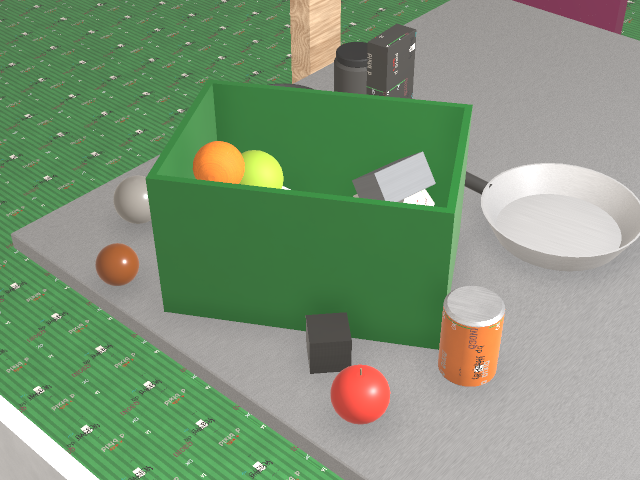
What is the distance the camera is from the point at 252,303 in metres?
1.277

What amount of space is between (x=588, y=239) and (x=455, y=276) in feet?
0.727

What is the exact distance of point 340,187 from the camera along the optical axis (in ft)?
4.731

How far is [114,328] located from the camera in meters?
2.406

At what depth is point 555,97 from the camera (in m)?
1.785

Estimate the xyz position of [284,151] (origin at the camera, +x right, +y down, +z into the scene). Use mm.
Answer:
(-52, -131, 1424)

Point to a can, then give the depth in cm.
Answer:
(470, 336), 114.8 cm

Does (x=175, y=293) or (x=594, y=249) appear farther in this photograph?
(x=594, y=249)

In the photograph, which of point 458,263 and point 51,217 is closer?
point 458,263

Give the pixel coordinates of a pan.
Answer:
(559,214)

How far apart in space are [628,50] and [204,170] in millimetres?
1069

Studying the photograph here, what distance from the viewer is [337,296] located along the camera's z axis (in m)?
1.238

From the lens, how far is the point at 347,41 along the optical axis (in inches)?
144.54

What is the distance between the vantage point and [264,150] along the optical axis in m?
1.430

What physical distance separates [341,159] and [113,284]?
37.3 centimetres

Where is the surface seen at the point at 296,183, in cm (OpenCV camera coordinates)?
(-3.5, -8.5, 145.4)

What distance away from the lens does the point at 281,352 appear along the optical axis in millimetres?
1256

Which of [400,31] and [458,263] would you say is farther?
[400,31]

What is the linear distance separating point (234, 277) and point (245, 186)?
14.3cm
